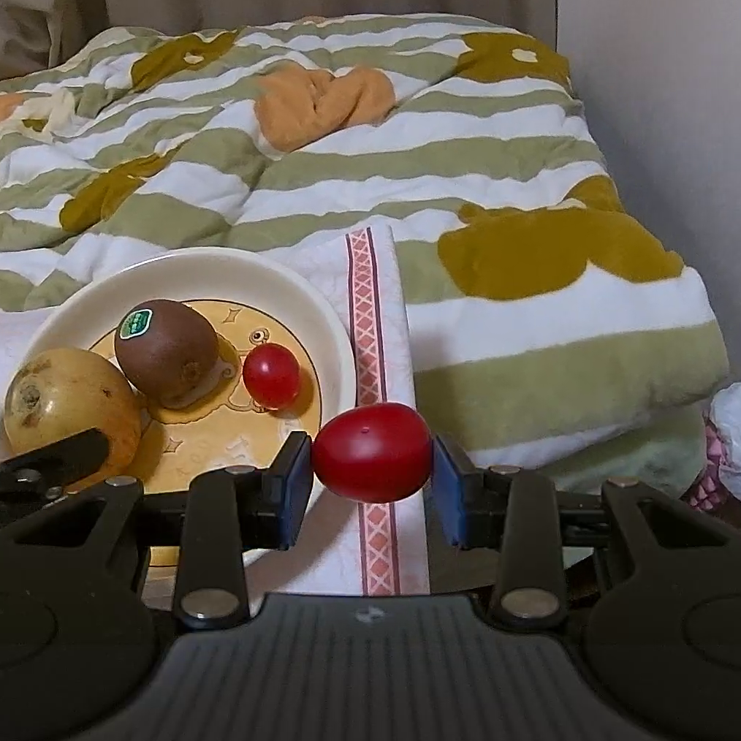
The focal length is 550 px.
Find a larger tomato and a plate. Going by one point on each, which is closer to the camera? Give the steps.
Larger tomato: at (374, 452), depth ≈ 13.1 cm
Plate: at (252, 300), depth ≈ 31.2 cm
Compare the depths: 13.1 < 31.2
Closer to the camera: larger tomato
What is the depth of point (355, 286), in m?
0.330
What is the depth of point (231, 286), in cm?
31.4
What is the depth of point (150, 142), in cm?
79.1
